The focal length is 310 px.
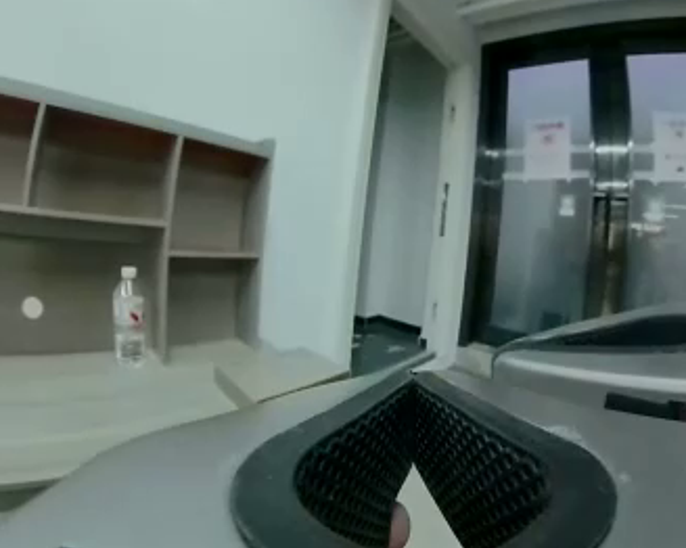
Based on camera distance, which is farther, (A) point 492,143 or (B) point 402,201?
(B) point 402,201

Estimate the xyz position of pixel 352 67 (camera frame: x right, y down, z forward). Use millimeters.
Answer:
(13, -850, 1141)

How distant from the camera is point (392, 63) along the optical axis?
2442mm

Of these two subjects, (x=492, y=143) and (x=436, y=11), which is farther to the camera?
(x=492, y=143)

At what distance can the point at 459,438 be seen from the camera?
83 mm

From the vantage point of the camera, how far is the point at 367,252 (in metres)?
2.682

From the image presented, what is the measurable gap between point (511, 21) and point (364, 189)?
78.87 inches

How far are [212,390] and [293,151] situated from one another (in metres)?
0.772

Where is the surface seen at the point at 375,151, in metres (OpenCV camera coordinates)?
(0.263, -1.062, 2.594)

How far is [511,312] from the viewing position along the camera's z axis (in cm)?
204.2

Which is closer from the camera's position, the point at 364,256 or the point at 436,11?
the point at 436,11

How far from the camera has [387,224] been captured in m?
2.548

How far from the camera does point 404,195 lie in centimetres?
243.4

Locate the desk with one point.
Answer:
(19, 423)

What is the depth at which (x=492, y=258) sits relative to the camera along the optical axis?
212.2cm

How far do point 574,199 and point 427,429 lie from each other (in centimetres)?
223.0

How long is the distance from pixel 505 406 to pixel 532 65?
270.4 cm

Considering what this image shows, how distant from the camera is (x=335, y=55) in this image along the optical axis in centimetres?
107.1

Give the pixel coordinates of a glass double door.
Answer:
[618, 187]
